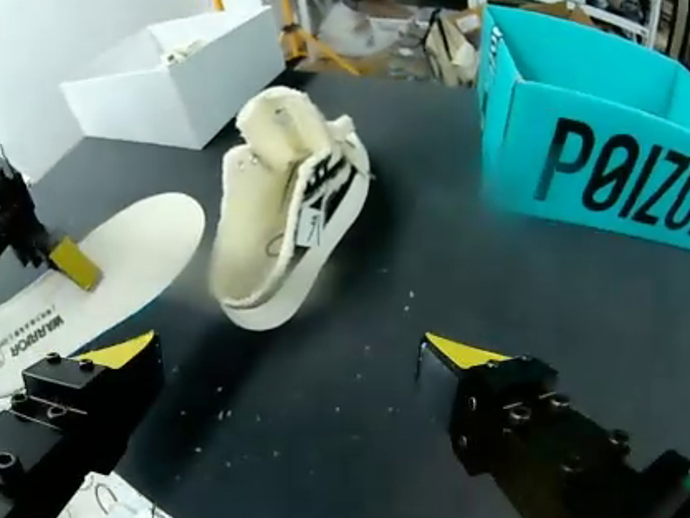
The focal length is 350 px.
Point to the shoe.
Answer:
[288,199]

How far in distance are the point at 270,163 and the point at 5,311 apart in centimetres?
27.9

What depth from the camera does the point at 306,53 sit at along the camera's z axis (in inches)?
83.40

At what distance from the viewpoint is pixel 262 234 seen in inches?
12.72

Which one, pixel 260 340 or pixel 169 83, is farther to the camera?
pixel 169 83

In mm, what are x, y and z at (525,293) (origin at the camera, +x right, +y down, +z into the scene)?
(174, 37, 305)

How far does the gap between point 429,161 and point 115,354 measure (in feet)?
1.353

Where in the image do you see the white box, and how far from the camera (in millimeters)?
(177, 75), 389 millimeters

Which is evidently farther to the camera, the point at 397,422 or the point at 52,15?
the point at 52,15

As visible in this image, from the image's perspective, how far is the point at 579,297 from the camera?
0.294 meters

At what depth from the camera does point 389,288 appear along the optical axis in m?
0.322

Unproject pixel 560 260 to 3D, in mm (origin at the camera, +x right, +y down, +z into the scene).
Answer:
(229, 8, 320)

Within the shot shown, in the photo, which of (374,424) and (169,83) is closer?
(374,424)

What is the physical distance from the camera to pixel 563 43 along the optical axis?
0.391 metres

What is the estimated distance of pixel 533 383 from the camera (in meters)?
0.076

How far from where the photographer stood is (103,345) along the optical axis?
0.295m

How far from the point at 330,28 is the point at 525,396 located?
8.850 ft

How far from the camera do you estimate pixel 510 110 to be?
0.273 m

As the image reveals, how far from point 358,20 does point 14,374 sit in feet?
8.574
